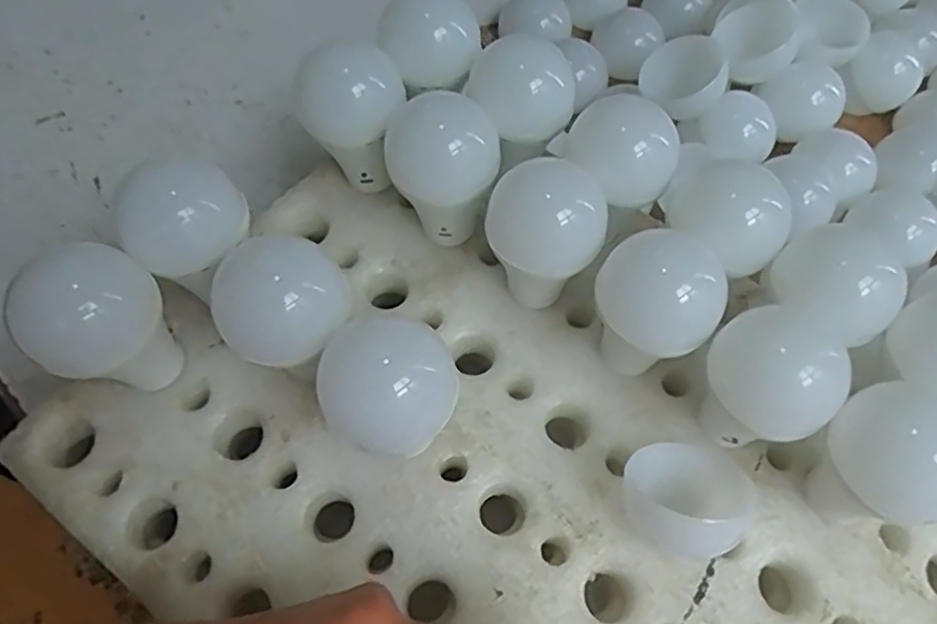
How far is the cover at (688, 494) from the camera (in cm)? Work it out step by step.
Edge pixels: (623, 501), (755, 501)
Real size ≈ 6.9 cm
Size in pixels = 755 - 623 = 132 px
Focal length ≈ 690 px
Distance = focal length × real size / size in pixels = 690 × 6.9 / 132 = 36.1 cm
